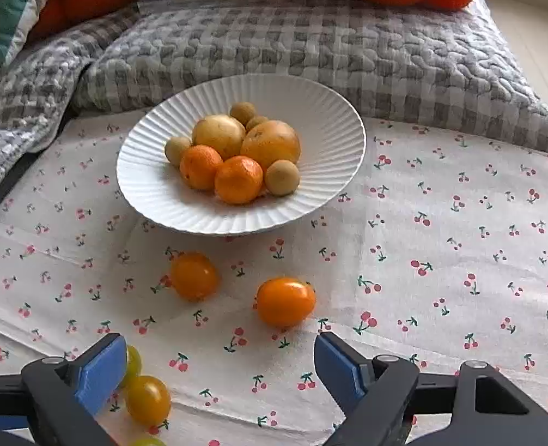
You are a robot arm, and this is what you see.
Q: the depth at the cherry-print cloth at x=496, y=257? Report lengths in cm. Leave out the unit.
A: 28.7
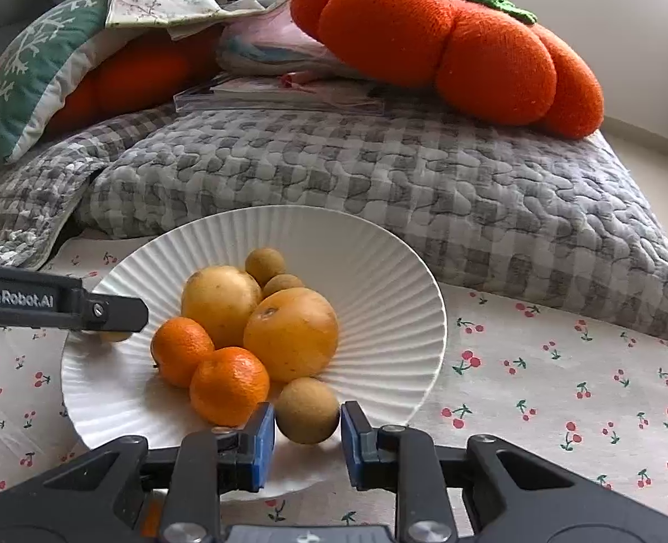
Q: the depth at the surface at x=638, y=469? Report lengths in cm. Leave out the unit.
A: 16.6
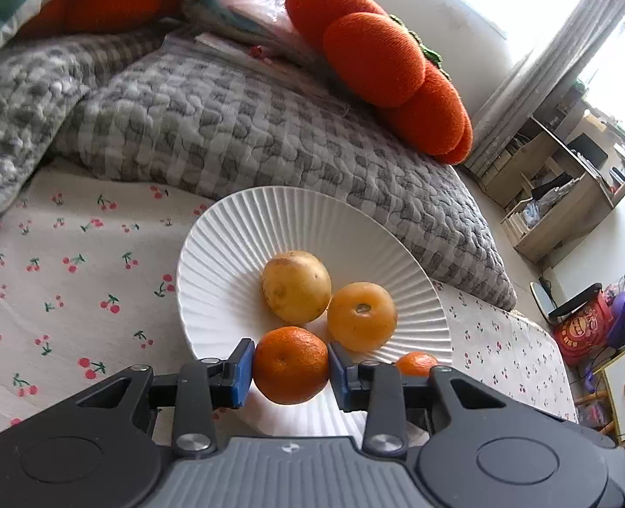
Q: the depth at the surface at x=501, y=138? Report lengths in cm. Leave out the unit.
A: 191.1
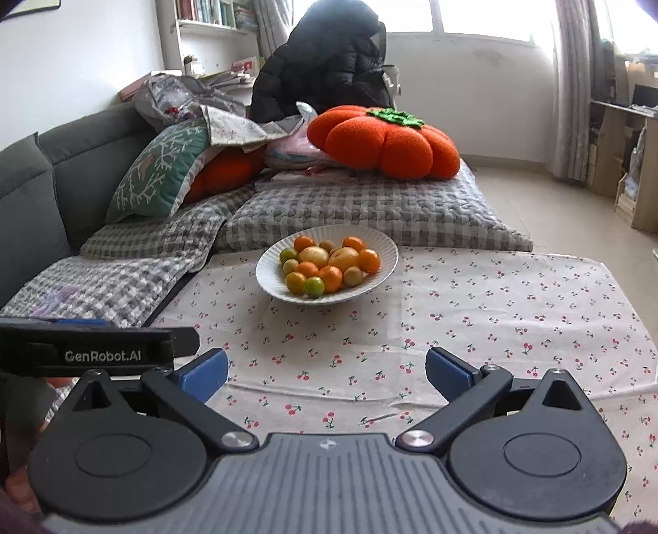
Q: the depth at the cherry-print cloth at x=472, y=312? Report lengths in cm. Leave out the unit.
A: 37.6
